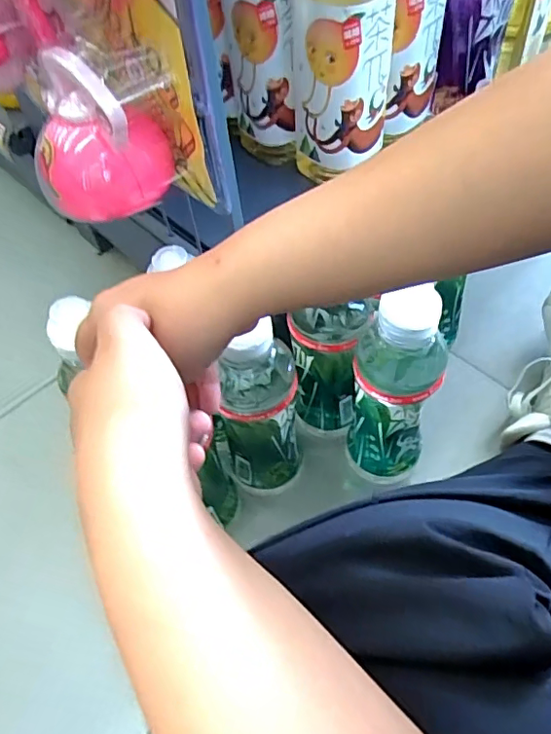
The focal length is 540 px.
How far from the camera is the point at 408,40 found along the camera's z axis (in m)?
0.464

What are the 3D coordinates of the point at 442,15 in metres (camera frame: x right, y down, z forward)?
(0.144, -0.303, 0.466)

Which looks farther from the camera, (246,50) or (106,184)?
(246,50)

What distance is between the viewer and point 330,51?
418 millimetres

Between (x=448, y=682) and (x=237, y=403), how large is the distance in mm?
221

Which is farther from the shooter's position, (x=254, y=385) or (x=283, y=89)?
(x=283, y=89)

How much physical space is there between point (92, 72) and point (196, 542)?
26.1cm

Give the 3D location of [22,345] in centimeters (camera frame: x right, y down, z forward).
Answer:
(-28.7, -2.5, 61.6)

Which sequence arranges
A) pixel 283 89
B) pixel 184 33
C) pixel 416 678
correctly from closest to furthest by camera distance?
pixel 416 678 → pixel 184 33 → pixel 283 89

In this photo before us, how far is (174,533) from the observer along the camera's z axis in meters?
0.182

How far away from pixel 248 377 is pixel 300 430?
17.6 centimetres

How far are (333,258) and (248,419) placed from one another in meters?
0.179

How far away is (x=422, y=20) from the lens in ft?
1.499

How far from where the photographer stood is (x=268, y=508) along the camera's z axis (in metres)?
0.528

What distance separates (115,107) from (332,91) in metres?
0.218

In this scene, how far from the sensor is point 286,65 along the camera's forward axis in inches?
18.71

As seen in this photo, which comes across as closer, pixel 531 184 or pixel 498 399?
pixel 531 184

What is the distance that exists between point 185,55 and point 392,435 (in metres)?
0.312

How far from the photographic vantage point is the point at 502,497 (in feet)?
1.070

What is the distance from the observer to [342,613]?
22.2cm

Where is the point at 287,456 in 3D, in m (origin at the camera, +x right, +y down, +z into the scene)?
(0.011, 0.078, 0.472)

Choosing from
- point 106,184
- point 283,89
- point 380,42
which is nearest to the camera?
point 106,184

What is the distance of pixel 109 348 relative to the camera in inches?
8.94
